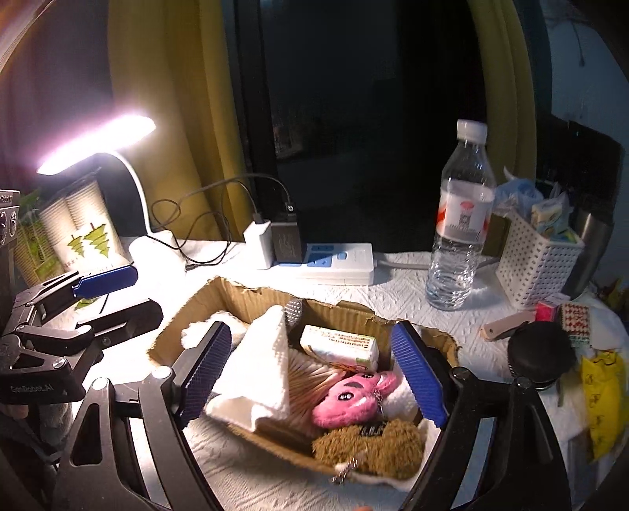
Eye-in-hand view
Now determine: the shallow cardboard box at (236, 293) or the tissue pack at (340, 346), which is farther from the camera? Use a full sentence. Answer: Of the shallow cardboard box at (236, 293) and the tissue pack at (340, 346), the one sitting further away is the shallow cardboard box.
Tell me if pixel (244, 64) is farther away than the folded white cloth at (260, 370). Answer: Yep.
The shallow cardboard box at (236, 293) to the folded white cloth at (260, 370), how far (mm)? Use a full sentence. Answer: The distance separating the shallow cardboard box at (236, 293) and the folded white cloth at (260, 370) is roughly 120 millimetres.
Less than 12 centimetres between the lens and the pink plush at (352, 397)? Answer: Nope.
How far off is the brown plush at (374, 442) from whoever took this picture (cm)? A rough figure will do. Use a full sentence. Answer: In this image, the depth of the brown plush at (374, 442) is roughly 12 centimetres.
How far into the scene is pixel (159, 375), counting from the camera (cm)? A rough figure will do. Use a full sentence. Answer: The estimated depth of pixel (159, 375) from the camera is 7 centimetres.
